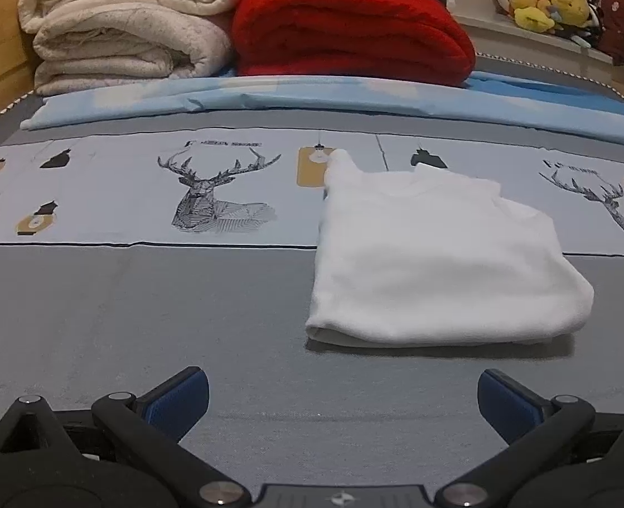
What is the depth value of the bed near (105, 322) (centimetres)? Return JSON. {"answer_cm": 36.2}
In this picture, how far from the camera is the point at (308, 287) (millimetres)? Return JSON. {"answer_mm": 408}
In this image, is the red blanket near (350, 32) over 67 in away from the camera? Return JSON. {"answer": false}
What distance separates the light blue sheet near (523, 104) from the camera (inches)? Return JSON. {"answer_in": 34.1}
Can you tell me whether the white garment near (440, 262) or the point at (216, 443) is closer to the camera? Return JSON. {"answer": "point at (216, 443)"}
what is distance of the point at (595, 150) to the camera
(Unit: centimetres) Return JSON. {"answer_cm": 74.8}
